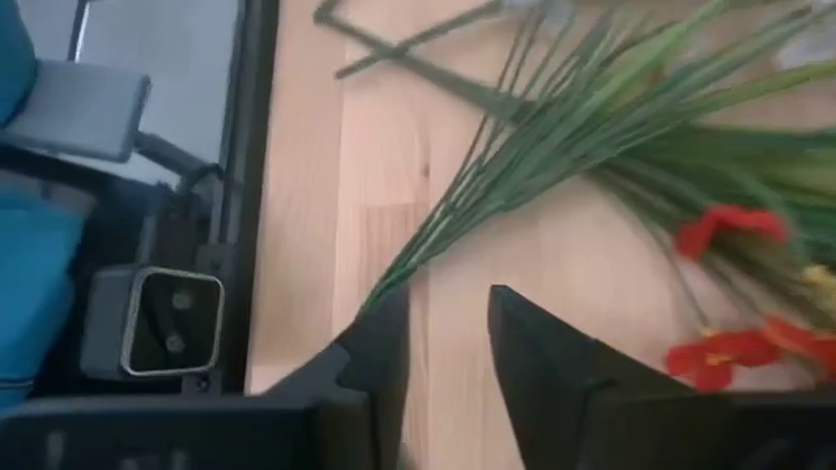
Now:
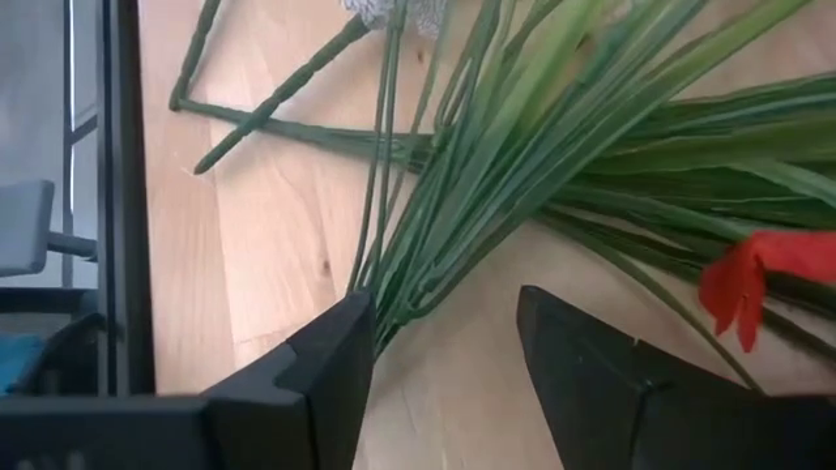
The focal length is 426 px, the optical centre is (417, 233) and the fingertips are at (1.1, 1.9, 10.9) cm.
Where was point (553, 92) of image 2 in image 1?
[627, 96]
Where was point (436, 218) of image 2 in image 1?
[527, 156]
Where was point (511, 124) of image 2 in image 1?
[594, 109]
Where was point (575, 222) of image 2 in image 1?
[615, 181]
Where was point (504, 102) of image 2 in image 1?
[593, 94]
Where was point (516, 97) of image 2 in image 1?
[602, 93]
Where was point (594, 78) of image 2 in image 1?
[657, 96]
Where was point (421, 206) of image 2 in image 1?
[516, 146]
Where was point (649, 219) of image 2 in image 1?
[660, 190]
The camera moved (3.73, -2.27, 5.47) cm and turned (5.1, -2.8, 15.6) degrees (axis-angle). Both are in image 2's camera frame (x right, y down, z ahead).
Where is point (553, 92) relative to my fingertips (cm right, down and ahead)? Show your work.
In image 1: (627, 96)
Lens distortion: small
Without the rotation = (627, 96) rotated by (-5.1, 2.8, -15.6) degrees = (607, 80)
Parallax in x = 607 - 553 = 54 px
Pixels from centre = 607 - 417 = 190 px
Depth = (focal length * move right - pixels from centre * move ahead) / parallax = (426 * 3.73 - 190 * 5.47) / 54 = (1588.98 - 1039.3) / 54 = 549.68 / 54 = 10.2 cm
Right of the camera = (x - centre x) * depth / focal length = (553 - 417) * 10.2 / 426 = 3.3 cm
Down from the camera = (y - centre y) * depth / focal length = (92 - 233) * 10.2 / 426 = -3.4 cm
Offset = (right, down, depth) - fingertips = (3.3, -3.4, 10.2) - (1.1, 1.9, 10.9) = (2.2, -5.3, -0.7) cm
Would the fingertips close on that exact spot? no
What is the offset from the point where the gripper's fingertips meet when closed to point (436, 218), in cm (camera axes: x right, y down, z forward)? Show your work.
In image 1: (527, 156)
Lens distortion: small
Without the rotation = (527, 156) rotated by (-5.1, 2.8, -15.6) degrees = (528, 164)
Parallax in x = 528 - 436 = 92 px
Pixels from centre = 528 - 417 = 111 px
Depth = (focal length * move right - pixels from centre * move ahead) / parallax = (426 * 3.73 - 111 * 5.47) / 92 = (1588.98 - 607.17) / 92 = 981.81 / 92 = 10.7 cm
Right of the camera = (x - centre x) * depth / focal length = (436 - 417) * 10.7 / 426 = 0.5 cm
Down from the camera = (y - centre y) * depth / focal length = (218 - 233) * 10.7 / 426 = -0.4 cm
Offset = (right, down, depth) - fingertips = (0.5, -0.4, 10.7) - (1.1, 1.9, 10.9) = (-0.6, -2.3, -0.2) cm
Would the fingertips close on that exact spot? no
